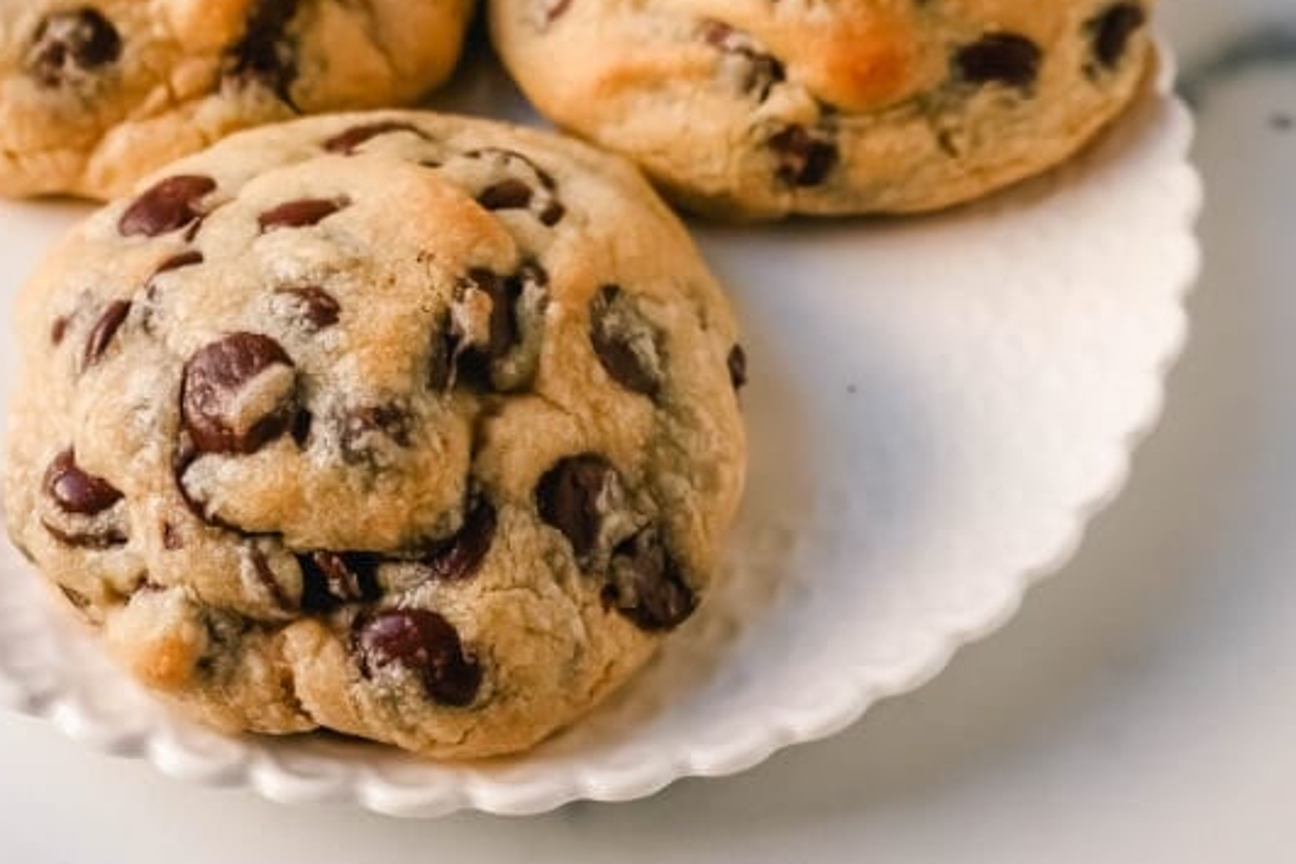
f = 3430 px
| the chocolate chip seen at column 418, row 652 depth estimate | 39.6 centimetres |
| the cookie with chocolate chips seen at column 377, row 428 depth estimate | 40.1 centimetres |
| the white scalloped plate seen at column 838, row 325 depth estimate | 45.8 centimetres |
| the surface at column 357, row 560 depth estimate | 40.3 centimetres |
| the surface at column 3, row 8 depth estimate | 46.4 centimetres |
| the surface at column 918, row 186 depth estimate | 46.0 centimetres |
